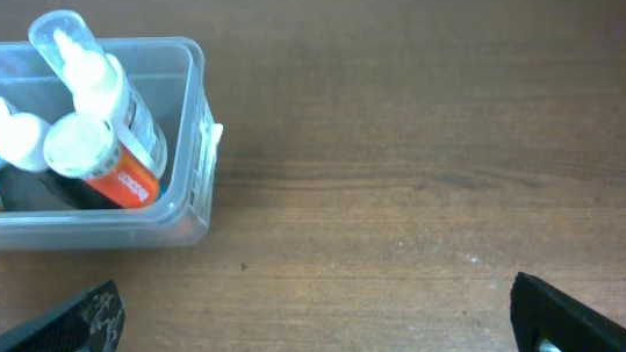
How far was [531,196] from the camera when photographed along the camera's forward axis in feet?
1.029

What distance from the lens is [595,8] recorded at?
401 mm

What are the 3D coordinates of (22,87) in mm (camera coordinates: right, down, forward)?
(-230, -70, 286)

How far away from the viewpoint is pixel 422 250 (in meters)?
0.296

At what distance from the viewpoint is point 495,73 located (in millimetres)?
366

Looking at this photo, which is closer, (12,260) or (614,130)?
(12,260)

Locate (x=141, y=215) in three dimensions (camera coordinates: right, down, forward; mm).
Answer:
(-97, 22, 209)

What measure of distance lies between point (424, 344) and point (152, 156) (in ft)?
0.798

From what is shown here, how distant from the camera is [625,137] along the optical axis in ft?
1.101

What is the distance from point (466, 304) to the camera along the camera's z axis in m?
0.280

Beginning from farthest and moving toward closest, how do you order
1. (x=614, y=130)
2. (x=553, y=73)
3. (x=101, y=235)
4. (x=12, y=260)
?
1. (x=553, y=73)
2. (x=614, y=130)
3. (x=12, y=260)
4. (x=101, y=235)

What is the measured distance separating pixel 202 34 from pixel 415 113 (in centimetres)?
23.6

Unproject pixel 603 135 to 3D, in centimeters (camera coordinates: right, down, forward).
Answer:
(25.6, -3.6, 33.7)

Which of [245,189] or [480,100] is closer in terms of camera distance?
[245,189]

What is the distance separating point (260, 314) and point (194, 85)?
17.0cm

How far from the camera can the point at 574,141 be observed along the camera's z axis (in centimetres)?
33.4

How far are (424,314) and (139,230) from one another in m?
0.204

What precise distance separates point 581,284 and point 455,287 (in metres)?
0.092

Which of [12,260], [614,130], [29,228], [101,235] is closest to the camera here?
[29,228]

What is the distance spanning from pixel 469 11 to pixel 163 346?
42.8 cm

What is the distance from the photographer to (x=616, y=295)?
0.282 meters

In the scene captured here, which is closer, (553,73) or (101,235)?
(101,235)

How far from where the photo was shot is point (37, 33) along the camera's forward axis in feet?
0.656
